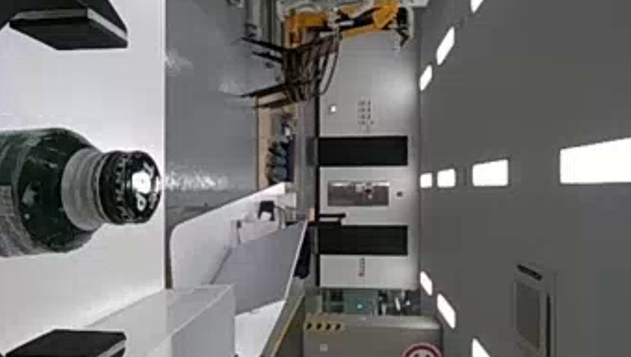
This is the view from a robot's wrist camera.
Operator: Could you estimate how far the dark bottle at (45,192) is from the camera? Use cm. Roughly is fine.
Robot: 18 cm
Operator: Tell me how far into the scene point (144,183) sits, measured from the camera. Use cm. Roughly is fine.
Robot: 20 cm
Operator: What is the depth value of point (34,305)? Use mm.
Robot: 291 mm
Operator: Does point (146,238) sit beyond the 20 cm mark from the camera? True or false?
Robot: true
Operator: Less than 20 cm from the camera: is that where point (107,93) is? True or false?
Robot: false
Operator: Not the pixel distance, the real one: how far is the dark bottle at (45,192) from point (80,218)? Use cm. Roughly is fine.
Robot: 2 cm
